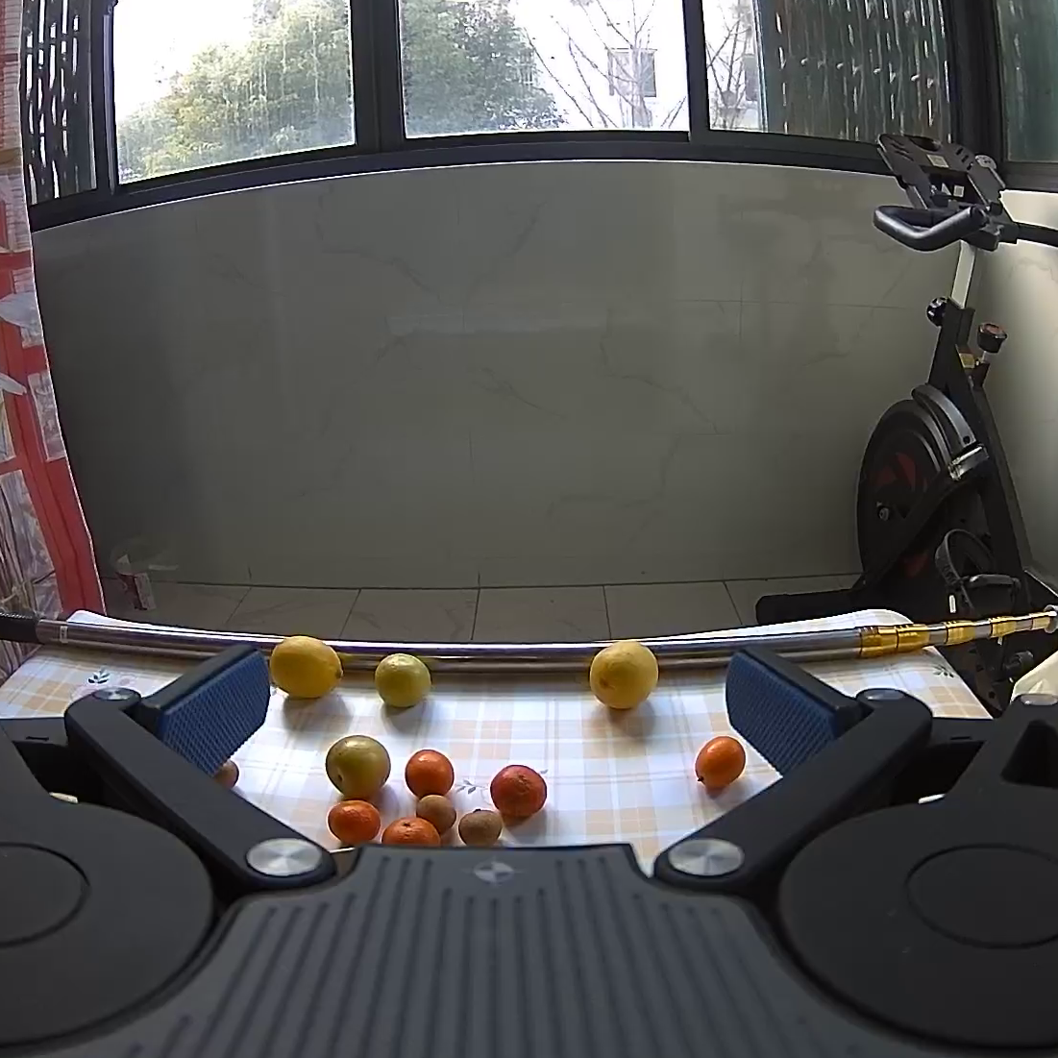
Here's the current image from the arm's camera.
Operator: Okay, so there's the yellow-green fruit @ column 624, row 671. Is the exercise bike @ column 912, row 545 closer to the camera than that, or farther?
(a) farther
(b) closer
Robot: a
Operator: Is the exercise bike @ column 912, row 545 a place that the metal rod @ column 95, row 636 reaches by moving closer to the camera or farther from the camera?
(a) closer
(b) farther
Robot: b
Operator: Is the yellow-green fruit @ column 624, row 671 less than 3 centimeters in width?
(a) No
(b) Yes
Robot: a
Operator: Pick farther or closer: relative to the camera, which way must the exercise bike @ column 912, row 545 move to reach the orange @ column 720, row 762?
(a) closer
(b) farther
Robot: a
Operator: Along the horizontal axis of the image, is the exercise bike @ column 912, row 545 left or right of the yellow-green fruit @ column 624, row 671?
(a) left
(b) right
Robot: b
Operator: In the camera view, which way is the metal rod @ column 95, row 636 from the yellow-green fruit @ column 624, row 671: left or right?
(a) right
(b) left
Robot: b
Operator: Please state whether the orange @ column 720, row 762 is down or up from the exercise bike @ column 912, row 545 in the image frame.
(a) up
(b) down
Robot: b
Operator: Taking the orange @ column 720, row 762 as the fixed target, in which direction, right or left, must the exercise bike @ column 912, row 545 travel within the frame?
(a) right
(b) left
Robot: b
